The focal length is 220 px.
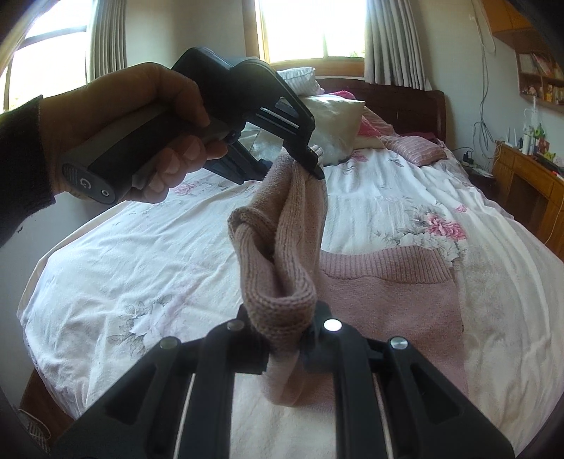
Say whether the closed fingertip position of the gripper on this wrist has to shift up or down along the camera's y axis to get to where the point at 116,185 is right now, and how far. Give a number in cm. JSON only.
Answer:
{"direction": "up", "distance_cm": 5.9}

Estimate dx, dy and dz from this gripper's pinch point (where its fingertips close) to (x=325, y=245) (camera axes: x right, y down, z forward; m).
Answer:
(0.085, -0.006, 0.295)

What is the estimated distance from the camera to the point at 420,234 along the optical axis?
0.410 metres

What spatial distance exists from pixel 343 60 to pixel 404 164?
4.219 feet

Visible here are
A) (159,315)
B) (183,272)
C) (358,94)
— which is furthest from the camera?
(358,94)

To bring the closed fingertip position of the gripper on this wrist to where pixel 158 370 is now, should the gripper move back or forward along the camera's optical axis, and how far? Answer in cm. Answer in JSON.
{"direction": "back", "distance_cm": 8.0}

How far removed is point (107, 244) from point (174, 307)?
353mm

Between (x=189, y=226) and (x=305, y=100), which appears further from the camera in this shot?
(x=305, y=100)

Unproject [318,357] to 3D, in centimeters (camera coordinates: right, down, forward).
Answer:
(1.4, 4.8, 7.1)

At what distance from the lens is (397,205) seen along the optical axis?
506mm

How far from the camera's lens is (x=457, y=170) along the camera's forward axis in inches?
32.22

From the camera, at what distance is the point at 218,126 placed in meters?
0.146

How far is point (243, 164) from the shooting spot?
224 millimetres

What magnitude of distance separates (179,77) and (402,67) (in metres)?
1.860

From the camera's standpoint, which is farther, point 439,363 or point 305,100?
point 305,100

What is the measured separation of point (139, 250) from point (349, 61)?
196.8 centimetres

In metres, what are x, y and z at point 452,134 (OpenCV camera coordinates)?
(1.558, -0.877, 1.375)

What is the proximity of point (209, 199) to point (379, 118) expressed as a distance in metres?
1.236

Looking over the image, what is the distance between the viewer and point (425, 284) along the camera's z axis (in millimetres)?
278

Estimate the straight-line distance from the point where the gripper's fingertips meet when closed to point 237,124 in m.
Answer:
0.136

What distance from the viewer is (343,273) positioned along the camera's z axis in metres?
0.320

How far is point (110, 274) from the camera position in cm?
37.5

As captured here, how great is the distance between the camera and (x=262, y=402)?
187 mm

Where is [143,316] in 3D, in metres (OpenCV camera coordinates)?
(-0.248, 0.153, 0.304)

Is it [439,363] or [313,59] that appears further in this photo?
[313,59]

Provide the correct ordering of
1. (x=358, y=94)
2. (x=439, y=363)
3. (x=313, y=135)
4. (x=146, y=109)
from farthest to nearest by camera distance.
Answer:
(x=358, y=94), (x=313, y=135), (x=439, y=363), (x=146, y=109)
